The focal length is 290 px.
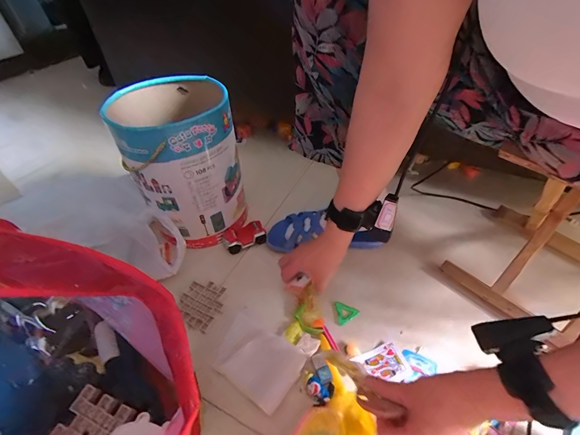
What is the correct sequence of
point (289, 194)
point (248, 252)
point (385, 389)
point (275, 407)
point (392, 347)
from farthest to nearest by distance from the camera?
1. point (289, 194)
2. point (248, 252)
3. point (392, 347)
4. point (275, 407)
5. point (385, 389)

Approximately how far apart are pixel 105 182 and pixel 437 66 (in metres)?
0.634

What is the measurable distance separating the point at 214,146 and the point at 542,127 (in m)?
0.444

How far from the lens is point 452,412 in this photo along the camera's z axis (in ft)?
0.958

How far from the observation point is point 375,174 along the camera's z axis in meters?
0.382

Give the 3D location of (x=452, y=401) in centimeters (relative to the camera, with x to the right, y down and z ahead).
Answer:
(16.5, 18.6, 29.6)

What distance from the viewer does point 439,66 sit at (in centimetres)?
29.4

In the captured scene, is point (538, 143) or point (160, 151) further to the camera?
point (160, 151)

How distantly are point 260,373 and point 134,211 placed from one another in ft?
1.314

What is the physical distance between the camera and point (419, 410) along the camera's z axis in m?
0.312

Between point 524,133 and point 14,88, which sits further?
point 14,88

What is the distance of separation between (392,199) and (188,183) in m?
0.349

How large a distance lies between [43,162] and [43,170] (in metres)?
0.074

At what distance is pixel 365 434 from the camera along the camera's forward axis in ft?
1.315

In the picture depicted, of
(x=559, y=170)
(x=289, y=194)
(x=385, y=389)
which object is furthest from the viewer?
(x=289, y=194)

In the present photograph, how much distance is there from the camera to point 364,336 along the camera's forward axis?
50.9 cm

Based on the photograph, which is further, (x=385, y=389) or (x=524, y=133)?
(x=385, y=389)

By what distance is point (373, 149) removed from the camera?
0.363 m

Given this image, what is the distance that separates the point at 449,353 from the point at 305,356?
0.794 ft

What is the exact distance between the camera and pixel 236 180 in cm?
61.8

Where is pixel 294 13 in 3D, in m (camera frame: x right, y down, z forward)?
(0.006, -0.246, 0.352)

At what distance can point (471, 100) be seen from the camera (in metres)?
0.364

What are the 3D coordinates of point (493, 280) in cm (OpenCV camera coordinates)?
(38.2, 11.8, 55.0)
